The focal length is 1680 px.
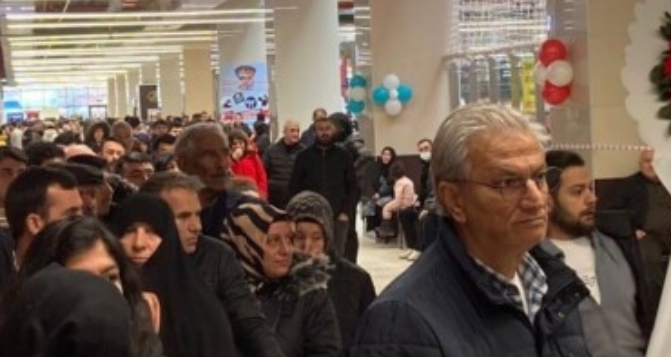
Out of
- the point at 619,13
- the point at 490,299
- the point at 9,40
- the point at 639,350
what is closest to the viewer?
the point at 490,299

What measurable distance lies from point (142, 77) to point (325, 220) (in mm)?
61261

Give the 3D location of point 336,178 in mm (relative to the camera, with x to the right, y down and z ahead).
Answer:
(7, 0, 12231)

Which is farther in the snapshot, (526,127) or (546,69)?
(546,69)

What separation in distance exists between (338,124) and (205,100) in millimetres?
33899

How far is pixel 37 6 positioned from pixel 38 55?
1885 cm

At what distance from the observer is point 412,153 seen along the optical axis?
18458mm

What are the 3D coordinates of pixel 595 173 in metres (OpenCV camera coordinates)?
(1.73, -0.04, 11.12)

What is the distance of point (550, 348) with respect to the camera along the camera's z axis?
8.31ft

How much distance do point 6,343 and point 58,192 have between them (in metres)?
1.70

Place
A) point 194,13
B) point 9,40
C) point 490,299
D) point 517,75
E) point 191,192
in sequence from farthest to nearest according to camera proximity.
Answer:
point 9,40
point 194,13
point 517,75
point 191,192
point 490,299

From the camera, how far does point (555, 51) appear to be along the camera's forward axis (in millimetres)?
11774

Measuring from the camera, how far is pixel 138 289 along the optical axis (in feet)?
10.8

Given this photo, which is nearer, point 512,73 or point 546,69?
point 546,69

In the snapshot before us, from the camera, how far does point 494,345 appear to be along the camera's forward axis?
2496 millimetres

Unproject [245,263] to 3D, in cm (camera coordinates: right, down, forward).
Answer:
(-26, 25, 495)

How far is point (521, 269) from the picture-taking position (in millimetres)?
2705

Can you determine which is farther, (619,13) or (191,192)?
(619,13)

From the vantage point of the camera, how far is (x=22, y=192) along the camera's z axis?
14.1ft

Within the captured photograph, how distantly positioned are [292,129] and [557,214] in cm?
1057

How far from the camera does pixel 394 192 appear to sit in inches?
693

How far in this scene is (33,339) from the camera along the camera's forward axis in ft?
8.26

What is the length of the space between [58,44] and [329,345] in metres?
39.4
